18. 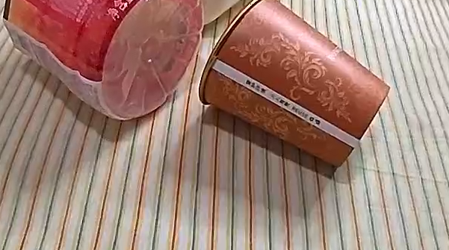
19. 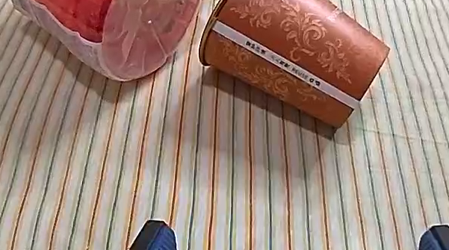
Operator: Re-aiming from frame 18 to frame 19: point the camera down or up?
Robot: down
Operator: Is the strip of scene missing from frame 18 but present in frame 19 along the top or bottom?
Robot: bottom
